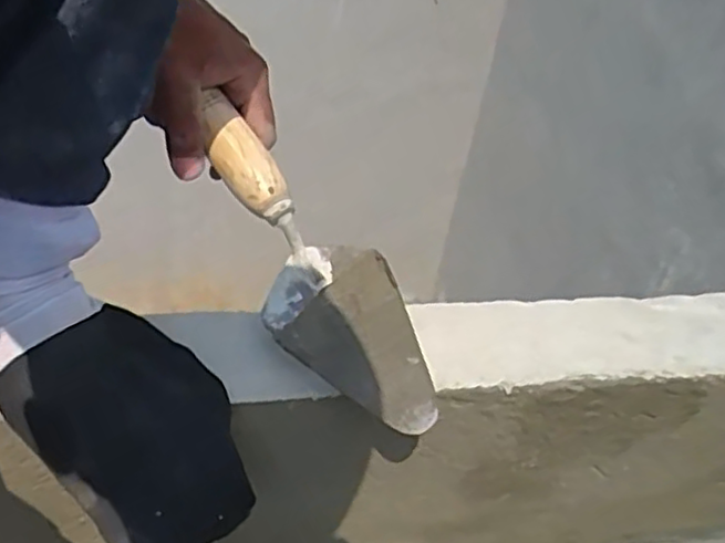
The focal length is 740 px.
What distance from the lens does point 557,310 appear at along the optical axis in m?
0.575

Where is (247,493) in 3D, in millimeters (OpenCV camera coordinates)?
(-69, 132, 436)

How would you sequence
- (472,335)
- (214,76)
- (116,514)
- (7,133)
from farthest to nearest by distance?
(472,335) > (214,76) > (116,514) > (7,133)

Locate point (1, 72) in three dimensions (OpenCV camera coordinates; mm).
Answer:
(-163, -90, 324)

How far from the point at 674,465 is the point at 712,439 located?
3.6 cm

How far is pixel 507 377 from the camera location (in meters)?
0.509

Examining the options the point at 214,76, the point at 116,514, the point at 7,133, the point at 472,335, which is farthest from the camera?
the point at 472,335

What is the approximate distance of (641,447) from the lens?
0.577 m

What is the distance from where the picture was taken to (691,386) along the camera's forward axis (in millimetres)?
534

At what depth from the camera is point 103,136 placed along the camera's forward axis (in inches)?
14.57

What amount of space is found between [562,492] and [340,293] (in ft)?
0.883

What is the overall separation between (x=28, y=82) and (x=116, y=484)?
8.51 inches

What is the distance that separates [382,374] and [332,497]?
143 mm

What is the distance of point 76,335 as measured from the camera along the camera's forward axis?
1.380 ft

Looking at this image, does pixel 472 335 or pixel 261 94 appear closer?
pixel 261 94

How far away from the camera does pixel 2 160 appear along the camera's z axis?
0.352 m

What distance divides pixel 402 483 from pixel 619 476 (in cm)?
17.8

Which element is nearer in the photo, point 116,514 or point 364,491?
point 116,514

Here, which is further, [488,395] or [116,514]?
[488,395]

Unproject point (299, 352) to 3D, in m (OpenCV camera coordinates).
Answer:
(-0.040, 0.050, 0.457)

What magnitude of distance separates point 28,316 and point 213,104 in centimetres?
17.3

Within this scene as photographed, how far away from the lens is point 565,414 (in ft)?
1.739

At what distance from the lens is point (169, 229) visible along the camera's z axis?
85.4 centimetres
